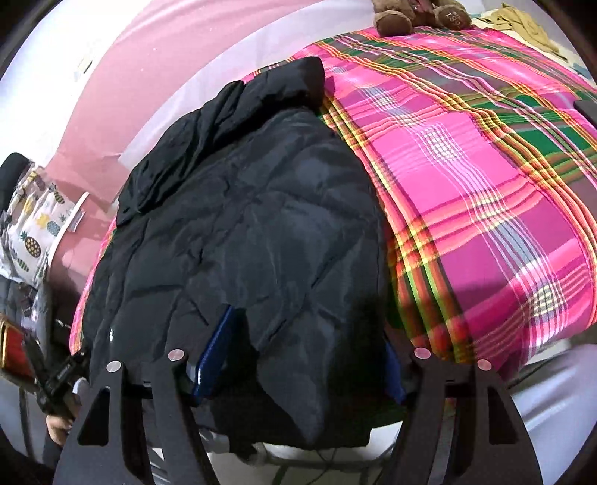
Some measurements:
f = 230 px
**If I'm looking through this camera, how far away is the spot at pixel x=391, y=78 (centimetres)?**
23.5

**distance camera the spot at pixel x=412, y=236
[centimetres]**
11.3

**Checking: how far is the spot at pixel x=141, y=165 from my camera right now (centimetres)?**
31.1

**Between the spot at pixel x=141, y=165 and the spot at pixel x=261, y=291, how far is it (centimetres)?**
35.3

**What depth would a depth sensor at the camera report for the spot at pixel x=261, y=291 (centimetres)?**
12.6

